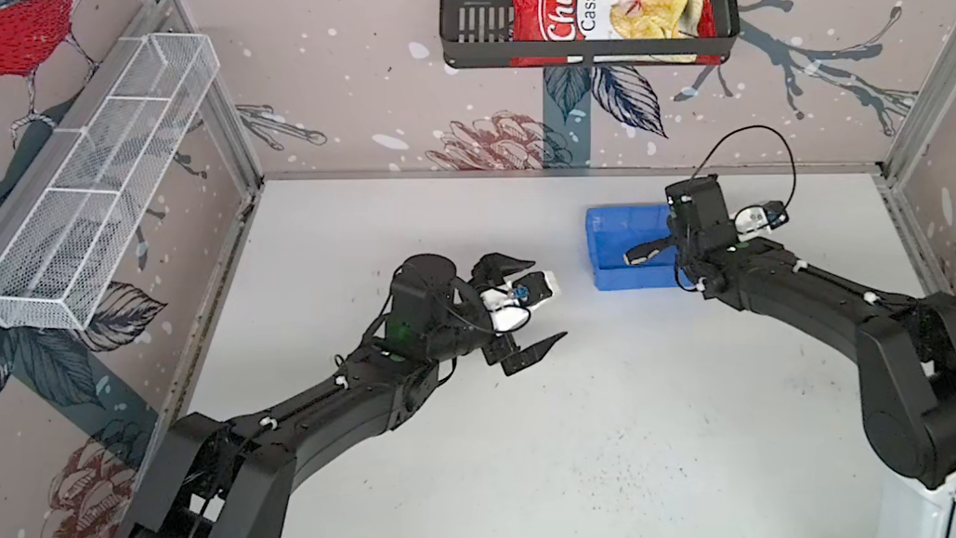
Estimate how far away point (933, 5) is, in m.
1.035
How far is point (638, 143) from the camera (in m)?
1.229
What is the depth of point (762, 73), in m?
1.129
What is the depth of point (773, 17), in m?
1.043
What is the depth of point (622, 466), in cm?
89.2
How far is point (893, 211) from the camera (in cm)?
120.9
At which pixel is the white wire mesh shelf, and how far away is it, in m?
(68, 252), 0.726 m
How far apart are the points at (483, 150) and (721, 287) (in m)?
0.626
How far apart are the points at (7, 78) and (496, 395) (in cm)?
69.4
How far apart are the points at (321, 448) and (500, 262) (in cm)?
32.4
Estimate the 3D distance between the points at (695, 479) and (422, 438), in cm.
37.0
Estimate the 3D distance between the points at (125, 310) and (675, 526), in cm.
78.6
